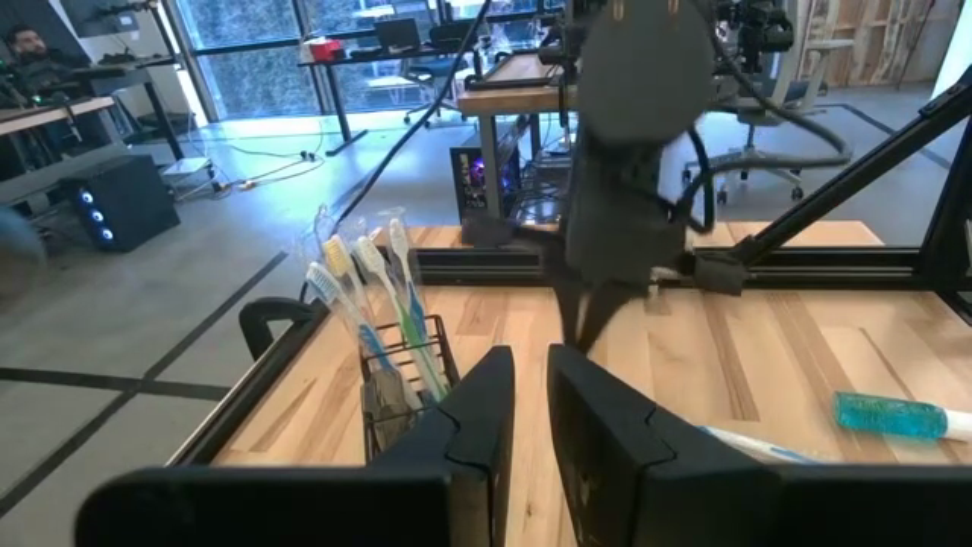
Input: From fingertips to the toothbrush @ column 372, row 260, what's the distance?
Output: 303 mm
